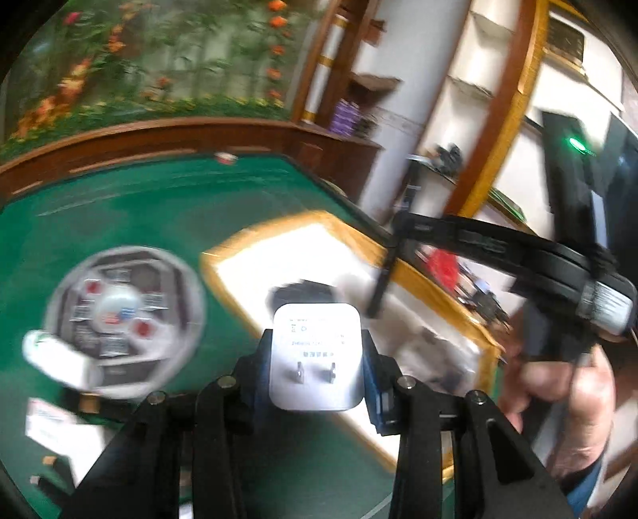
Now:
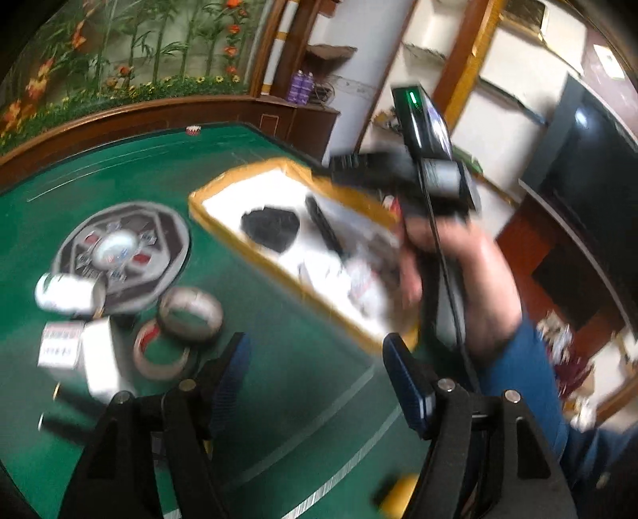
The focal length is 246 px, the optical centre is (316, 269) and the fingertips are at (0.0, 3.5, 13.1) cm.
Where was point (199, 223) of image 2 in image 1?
[214, 293]
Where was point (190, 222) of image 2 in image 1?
[205, 289]
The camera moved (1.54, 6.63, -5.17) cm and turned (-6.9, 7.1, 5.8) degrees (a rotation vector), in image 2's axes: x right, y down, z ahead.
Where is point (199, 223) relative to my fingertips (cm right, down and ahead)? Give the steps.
In image 1: (214, 293)
Lens distortion: too large to triangulate
Depth ~ 29.2 cm
Right of the camera ~ -15.3 cm
Down from the camera ~ -6.0 cm
From the fingertips = (right, down, depth) - fingertips = (-15.3, -6.0, 29.2) - (0.0, 3.5, 13.1) = (-15.3, -9.5, 16.1) cm
Between the fingers? no
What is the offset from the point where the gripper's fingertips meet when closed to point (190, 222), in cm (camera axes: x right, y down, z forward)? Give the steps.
In image 1: (205, 289)
Lens distortion: too large to triangulate
Depth ~ 29.3 cm
Right of the camera ~ -16.8 cm
Down from the camera ~ -6.3 cm
From the fingertips = (right, down, depth) - fingertips = (-16.8, -6.3, 29.3) - (0.0, 3.5, 13.1) = (-16.8, -9.8, 16.2) cm
Between the fingers? no
